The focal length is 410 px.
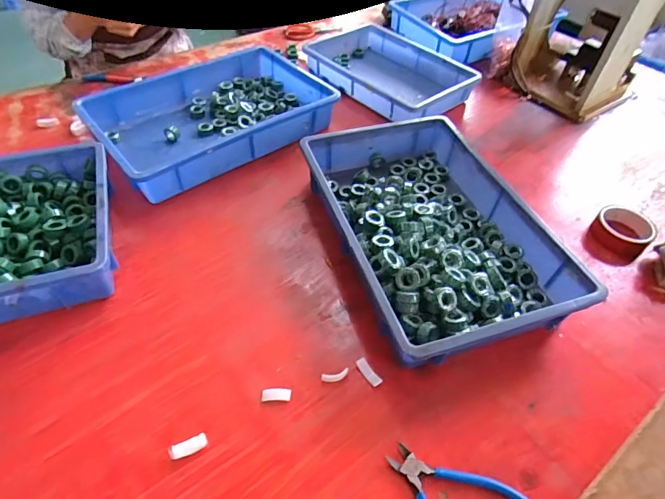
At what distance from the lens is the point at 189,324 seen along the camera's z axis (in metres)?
0.56

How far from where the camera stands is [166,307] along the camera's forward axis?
1.900ft

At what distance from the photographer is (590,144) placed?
102.6 cm

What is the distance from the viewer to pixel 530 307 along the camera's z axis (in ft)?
1.84

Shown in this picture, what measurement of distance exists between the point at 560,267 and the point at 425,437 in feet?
0.99

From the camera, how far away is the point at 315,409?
48.4 centimetres

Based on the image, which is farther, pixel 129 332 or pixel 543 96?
pixel 543 96

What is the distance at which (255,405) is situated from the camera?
48.6 centimetres

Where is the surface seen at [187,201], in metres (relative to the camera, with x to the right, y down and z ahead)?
(-0.259, -0.085, 0.727)

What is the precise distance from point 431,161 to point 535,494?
555 mm

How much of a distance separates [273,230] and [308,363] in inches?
9.67

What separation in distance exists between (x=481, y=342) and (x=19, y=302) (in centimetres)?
57.7

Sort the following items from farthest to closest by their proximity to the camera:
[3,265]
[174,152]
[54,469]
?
[174,152]
[3,265]
[54,469]

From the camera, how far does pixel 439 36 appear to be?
1066 millimetres

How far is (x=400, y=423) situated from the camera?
47.7 centimetres

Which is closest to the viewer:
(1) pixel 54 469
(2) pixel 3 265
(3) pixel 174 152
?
(1) pixel 54 469

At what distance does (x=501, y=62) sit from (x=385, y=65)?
0.946ft

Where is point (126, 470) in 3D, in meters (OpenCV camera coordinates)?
(-0.218, 0.234, 0.432)

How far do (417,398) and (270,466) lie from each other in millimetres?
189

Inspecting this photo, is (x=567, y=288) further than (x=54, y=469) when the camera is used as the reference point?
Yes

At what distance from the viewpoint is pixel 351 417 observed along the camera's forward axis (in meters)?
0.48

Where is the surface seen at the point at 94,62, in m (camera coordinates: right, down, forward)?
(-0.674, -0.528, 1.154)

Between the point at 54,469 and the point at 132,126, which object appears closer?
the point at 54,469
